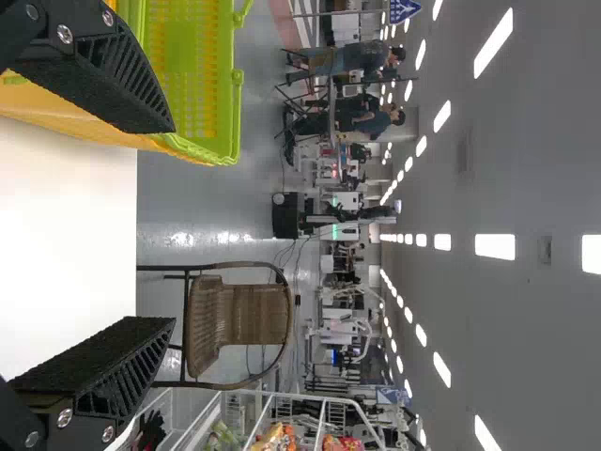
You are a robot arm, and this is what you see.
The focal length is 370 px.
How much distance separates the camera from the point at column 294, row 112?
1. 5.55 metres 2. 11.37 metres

1

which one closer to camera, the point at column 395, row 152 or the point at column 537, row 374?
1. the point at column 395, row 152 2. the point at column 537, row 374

2

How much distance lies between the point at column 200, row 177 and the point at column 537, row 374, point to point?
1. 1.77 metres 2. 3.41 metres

2

